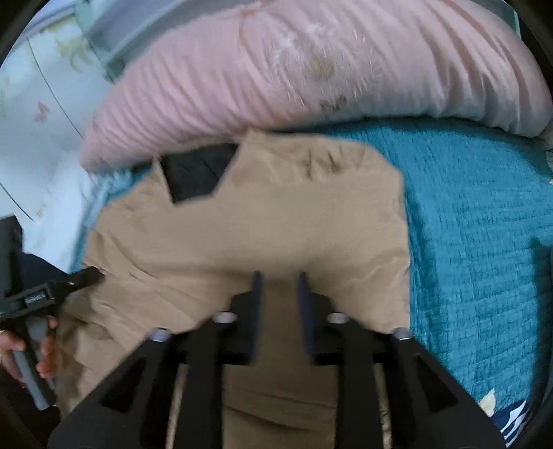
the spot at pixel 258,53/the spot at pixel 205,341 farther from lens:
The spot at pixel 258,53
depth to the spot at pixel 392,114:
22.6 centimeters
point-to-point distance the spot at pixel 367,125–the spot at pixel 136,127:
37.8 centimeters
depth order the spot at pixel 425,82 vs the spot at pixel 169,335 - farther:
The spot at pixel 425,82
the spot at pixel 367,125 camera range:
26.7 centimeters
depth reading for the spot at pixel 136,127:
27.8 centimeters
